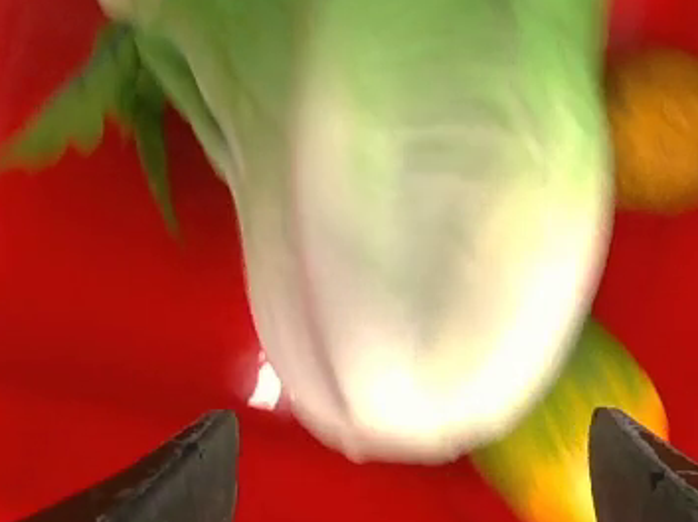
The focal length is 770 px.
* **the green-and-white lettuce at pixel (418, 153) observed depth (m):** 0.161
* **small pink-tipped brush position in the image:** no small pink-tipped brush in this image
